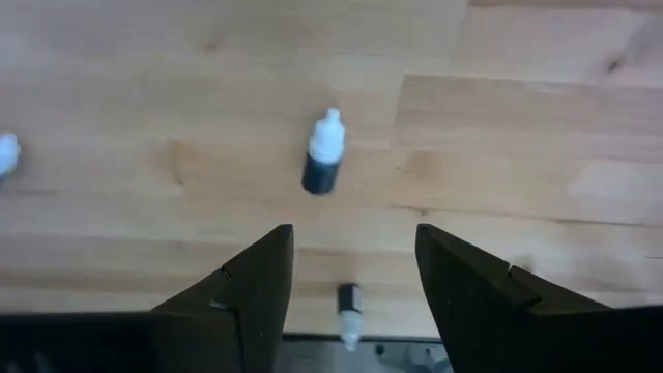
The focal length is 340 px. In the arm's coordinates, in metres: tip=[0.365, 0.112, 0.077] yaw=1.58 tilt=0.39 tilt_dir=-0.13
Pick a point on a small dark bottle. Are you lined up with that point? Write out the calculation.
Small dark bottle: pixel (325, 145)
Spot straight below the gripper: (360, 108)
Gap right in the picture ≈ -0.017 m
Gap up in the picture ≈ -0.011 m
Picture right, in the arm's axes = (cos(yaw), sin(yaw)) = (cos(1.58), sin(1.58)) = (-0.009, 1.000)
Picture up, in the arm's axes = (-sin(yaw), cos(yaw)) = (-1.000, -0.009)
Move = gap right · picture right + gap up · picture up = -0.017 · (-0.009, 1.000) + (-0.011) · (-1.000, -0.009) = (0.011, -0.017) m
Goal = tip + move = (0.365, 0.112) + (0.011, -0.017) = (0.376, 0.095) m
Length of the move = √(0.011² + (-0.017)²) = 0.02025 m
Lined up (within 0.02 m)? 0.02025 ≥ 0.02, so no
